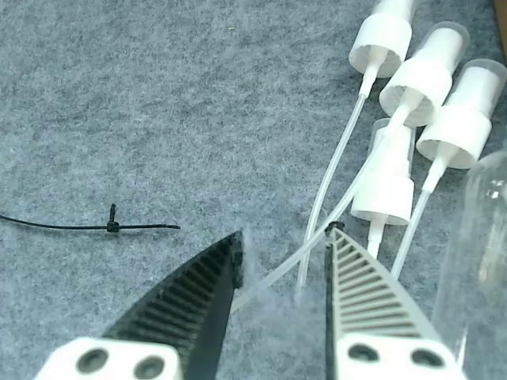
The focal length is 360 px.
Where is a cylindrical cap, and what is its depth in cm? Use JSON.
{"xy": [426, 73], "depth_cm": 14.1}
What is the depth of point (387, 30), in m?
0.147
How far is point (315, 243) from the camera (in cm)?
15.6
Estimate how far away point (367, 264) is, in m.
0.107
